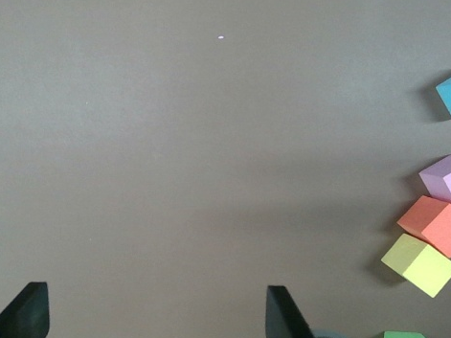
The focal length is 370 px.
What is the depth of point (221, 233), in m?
0.612
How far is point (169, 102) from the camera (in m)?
0.592
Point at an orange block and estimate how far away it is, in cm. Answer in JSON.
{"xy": [434, 221], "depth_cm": 53.7}
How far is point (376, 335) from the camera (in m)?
0.621
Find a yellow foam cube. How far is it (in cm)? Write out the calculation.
Position in the image: (415, 259)
Edge pixels: (408, 279), (432, 247)
Size in pixels = √((432 − 408)² + (279 − 247)²) = 40 px
Physical size ≈ 5.9 cm
Distance from the camera = focal length × physical size / size in pixels = 370 × 5.9 / 40 = 54.6 cm
